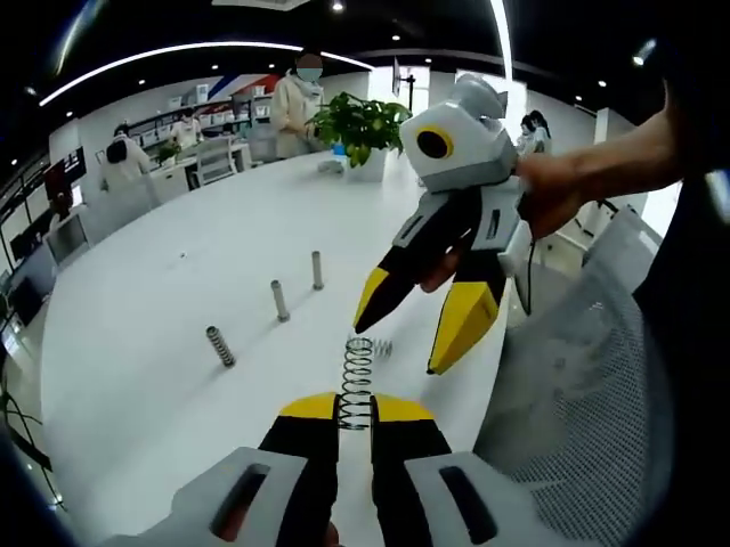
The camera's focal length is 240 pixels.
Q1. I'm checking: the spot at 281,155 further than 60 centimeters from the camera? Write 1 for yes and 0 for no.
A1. 1

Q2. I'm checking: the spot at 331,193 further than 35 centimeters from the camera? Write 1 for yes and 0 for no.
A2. 1

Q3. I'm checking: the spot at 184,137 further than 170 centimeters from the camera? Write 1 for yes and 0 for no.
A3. 1

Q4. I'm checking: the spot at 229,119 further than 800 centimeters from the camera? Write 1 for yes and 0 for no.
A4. 0

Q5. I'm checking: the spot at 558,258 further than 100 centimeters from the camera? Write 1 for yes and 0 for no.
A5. 1

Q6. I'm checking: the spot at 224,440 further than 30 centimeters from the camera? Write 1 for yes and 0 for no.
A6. 0

